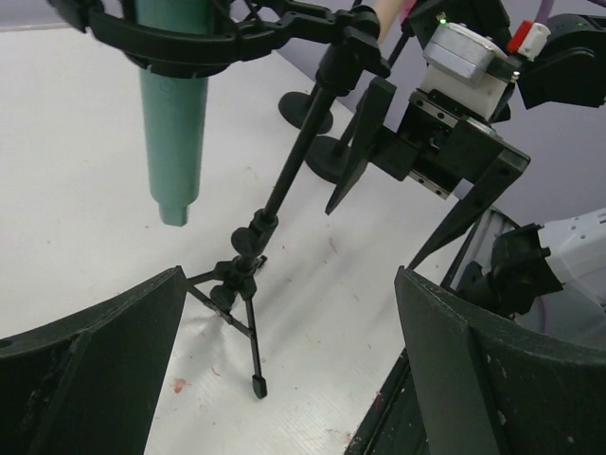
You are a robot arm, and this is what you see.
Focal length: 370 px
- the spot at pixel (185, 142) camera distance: 20.4 cm
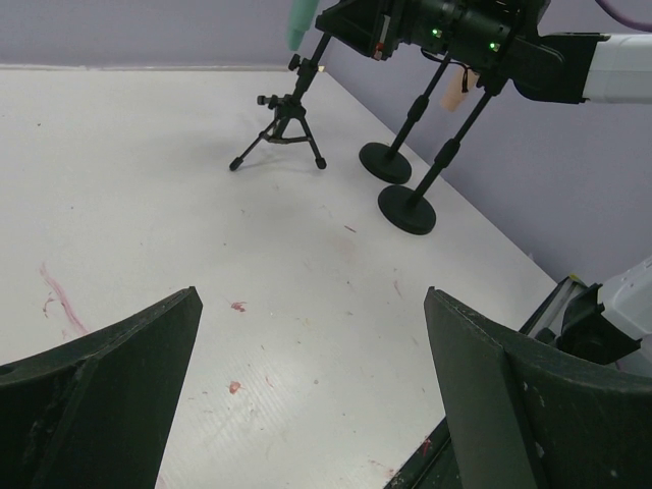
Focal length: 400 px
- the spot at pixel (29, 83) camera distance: 54.5 cm
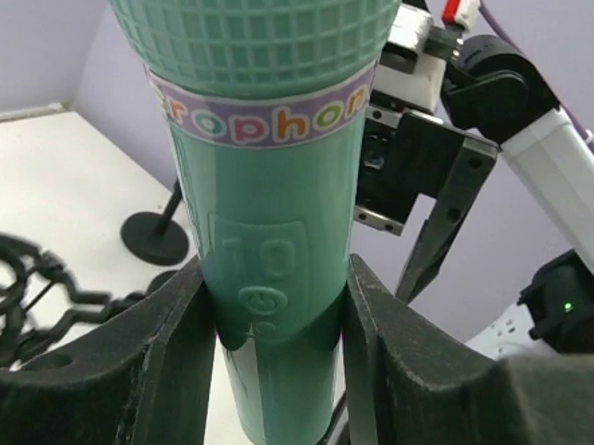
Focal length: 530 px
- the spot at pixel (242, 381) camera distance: 13.9 cm
